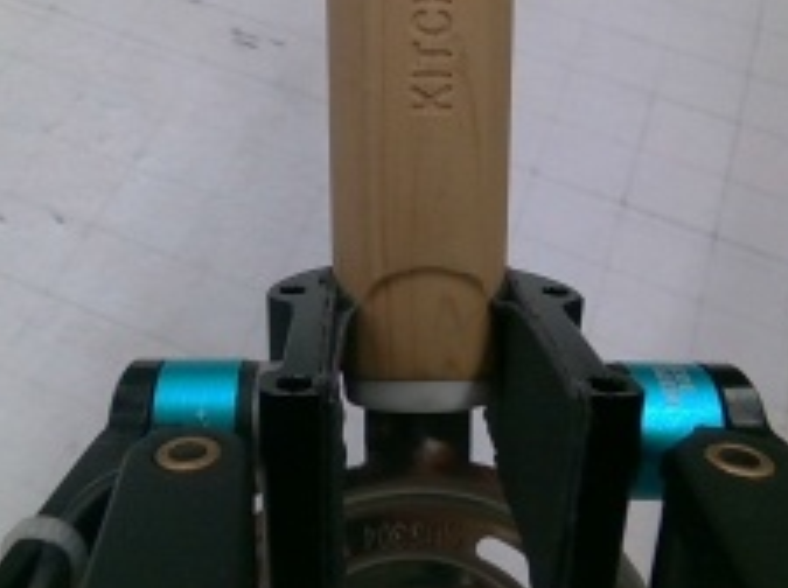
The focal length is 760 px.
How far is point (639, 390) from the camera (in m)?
0.076
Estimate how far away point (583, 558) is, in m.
0.077
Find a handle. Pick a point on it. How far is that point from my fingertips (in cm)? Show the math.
Where the fingertips would meet: pixel (408, 347), depth ≈ 11.4 cm
Handle: pixel (418, 103), depth ≈ 9.3 cm
Ahead = object depth − fingertip depth = 9.3 − 11.4 = -2.1 cm
Right of the fingertips ≈ 0.0 cm
Down from the fingertips ≈ -3.1 cm
Total distance = √(ahead² + right² + down²) = √((-2.1)² + 0.0² + (-3.1)²) = 3.7 cm
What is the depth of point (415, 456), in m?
0.097
